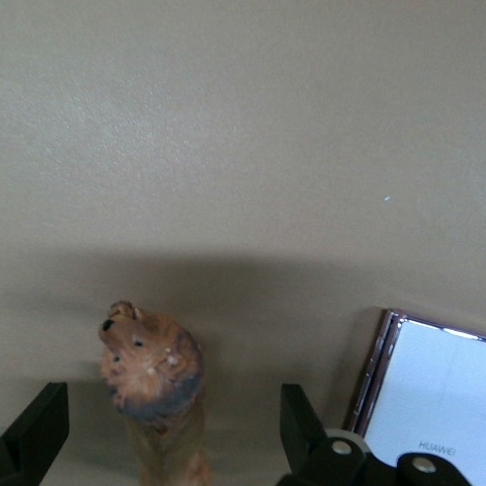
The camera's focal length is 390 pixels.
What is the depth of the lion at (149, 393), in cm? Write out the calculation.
Real span ≈ 3.0 cm
Edges: (110, 396), (203, 390)
Span in pixels = √((203 - 110)² + (396 - 390)²) = 93 px
Depth = focal length × real span / span in pixels = 390 × 3.0 / 93 = 12.6 cm
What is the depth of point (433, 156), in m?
0.188
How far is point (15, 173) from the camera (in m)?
0.177
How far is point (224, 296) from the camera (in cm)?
18.9
